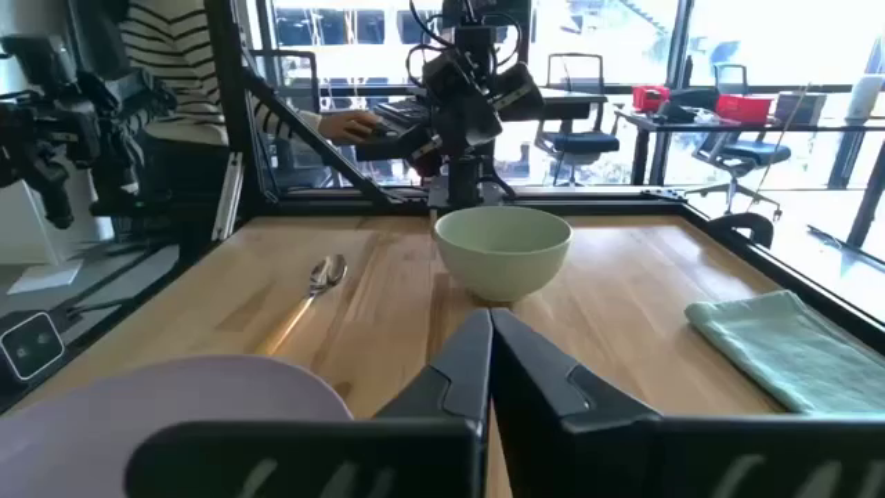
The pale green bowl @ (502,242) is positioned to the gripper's right.
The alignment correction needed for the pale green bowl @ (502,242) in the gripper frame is 2.3 inches to the right and 5.1 inches down.
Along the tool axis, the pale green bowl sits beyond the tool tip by 16.8 inches.
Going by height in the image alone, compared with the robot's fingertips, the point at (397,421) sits lower.
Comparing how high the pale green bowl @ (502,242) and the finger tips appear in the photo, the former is higher.
